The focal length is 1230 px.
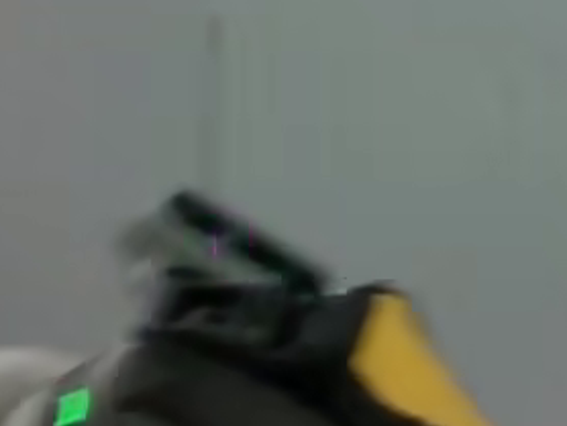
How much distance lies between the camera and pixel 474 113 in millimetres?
818

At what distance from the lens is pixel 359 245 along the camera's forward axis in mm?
823

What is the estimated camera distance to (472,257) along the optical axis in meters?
0.832

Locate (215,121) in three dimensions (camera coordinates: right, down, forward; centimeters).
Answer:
(-4.4, -5.9, 80.2)

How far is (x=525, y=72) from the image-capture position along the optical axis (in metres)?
0.819

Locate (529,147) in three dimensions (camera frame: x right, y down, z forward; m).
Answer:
(0.166, -0.044, 0.826)

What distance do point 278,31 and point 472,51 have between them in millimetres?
130

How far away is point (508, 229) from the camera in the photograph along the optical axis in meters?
0.832

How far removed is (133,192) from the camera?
0.804 metres

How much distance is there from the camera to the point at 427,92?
0.813 metres

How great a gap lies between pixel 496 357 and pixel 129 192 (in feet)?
0.891

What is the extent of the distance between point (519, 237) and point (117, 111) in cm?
28.0

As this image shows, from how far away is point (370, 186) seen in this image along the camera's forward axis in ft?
2.683

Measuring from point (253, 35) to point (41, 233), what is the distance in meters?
0.182

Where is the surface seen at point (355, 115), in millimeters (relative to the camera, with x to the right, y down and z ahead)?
(47, -64, 810)

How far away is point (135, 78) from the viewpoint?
794 mm
